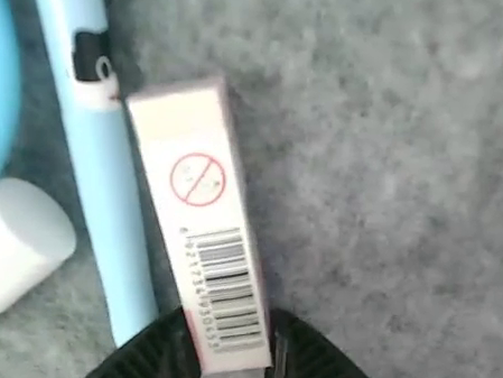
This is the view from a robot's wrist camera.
* **the white block breadth:** 17 mm.
